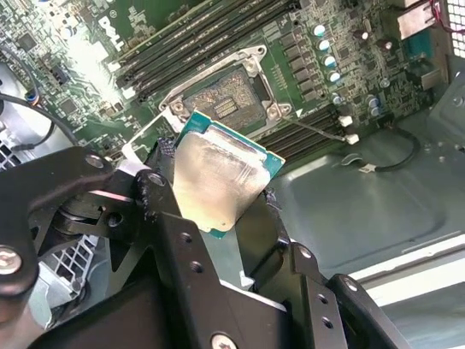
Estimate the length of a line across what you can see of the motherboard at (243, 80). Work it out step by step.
Actual size ≈ 31.8 cm
Endpoints: (38, 80), (421, 80)
Size in the image = 421 - 38 = 383 px
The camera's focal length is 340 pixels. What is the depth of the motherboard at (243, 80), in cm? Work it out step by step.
Depth = focal length × actual size / size in the image = 340 × 31.8 / 383 = 28.2 cm
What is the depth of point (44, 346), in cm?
5.5
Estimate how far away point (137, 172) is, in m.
0.12
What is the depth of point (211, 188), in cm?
14.7
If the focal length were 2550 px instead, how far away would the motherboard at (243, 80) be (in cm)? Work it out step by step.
Depth = focal length × actual size / size in the image = 2550 × 31.8 / 383 = 211.7 cm
